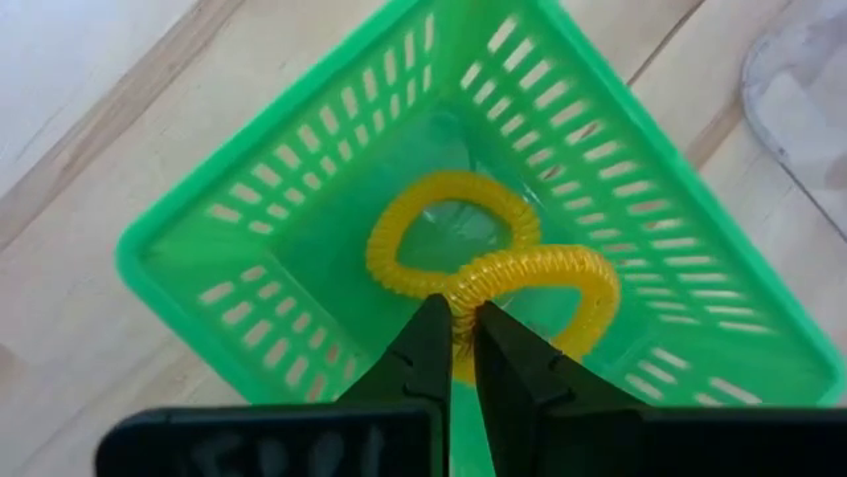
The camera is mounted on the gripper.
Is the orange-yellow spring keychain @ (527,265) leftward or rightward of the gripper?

With the gripper as reference, the orange-yellow spring keychain @ (527,265) sits to the right.

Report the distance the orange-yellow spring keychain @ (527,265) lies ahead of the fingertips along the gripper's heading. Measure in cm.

Only counting the approach direction, the orange-yellow spring keychain @ (527,265) is forward of the fingertip plane by 0.6cm.

